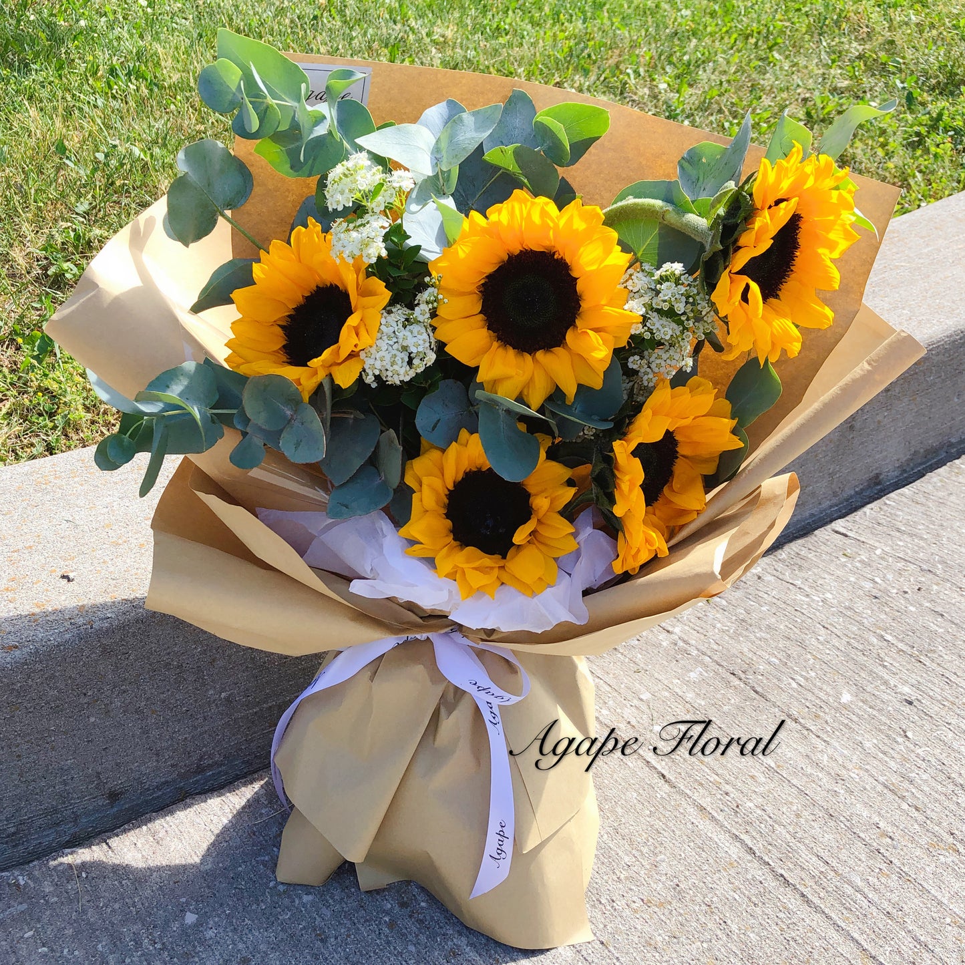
Camera-to-sunflower bouquet at pixel (x=469, y=429) range? Measure in m. A rough figure will do. 0.91
Tell me the width of the brown paper cone at pixel (x=399, y=710) in the real world. Measure in m. A rough figure will do. 0.56
Let me know the length of the sunflower at pixel (x=787, y=255). Measure in m. A rough figure will do. 0.12
Ignore everything else; how wide is the sunflower bouquet at pixel (x=469, y=429)? Measure in m. A rough figure will do. 0.49
